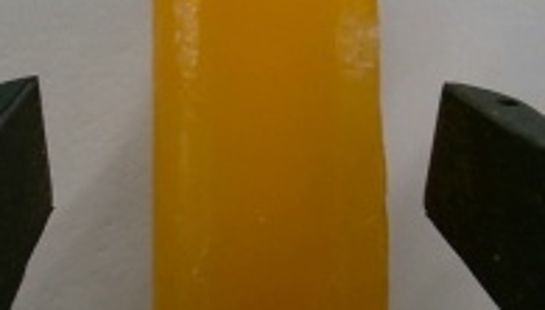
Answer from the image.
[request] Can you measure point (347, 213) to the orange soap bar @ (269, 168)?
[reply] About 1.1 centimeters.
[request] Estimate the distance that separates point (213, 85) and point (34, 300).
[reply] About 8.7 centimeters.
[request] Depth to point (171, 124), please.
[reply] About 7.5 centimeters.
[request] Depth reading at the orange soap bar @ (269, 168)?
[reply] About 7.5 centimeters.
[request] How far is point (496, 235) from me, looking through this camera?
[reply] About 9.3 centimeters.
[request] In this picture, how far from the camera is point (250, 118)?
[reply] About 7.5 centimeters.
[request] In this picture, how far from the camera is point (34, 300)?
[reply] About 13.4 centimeters.
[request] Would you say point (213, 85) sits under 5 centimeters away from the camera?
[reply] No.
